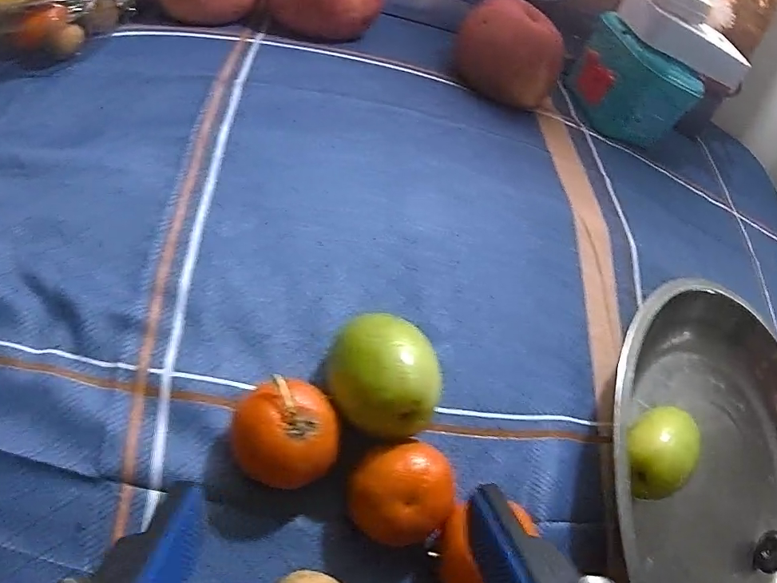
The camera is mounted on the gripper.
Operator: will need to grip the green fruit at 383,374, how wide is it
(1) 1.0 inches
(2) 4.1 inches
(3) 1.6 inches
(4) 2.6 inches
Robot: 3
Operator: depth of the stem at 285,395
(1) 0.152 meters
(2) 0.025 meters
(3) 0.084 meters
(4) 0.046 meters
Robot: 1
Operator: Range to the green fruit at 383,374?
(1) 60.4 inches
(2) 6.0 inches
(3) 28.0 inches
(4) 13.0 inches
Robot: 2
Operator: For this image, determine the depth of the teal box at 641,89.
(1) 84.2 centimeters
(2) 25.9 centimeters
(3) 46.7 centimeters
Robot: 2
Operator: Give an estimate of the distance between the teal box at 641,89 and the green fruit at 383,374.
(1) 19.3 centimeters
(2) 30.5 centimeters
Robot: 2
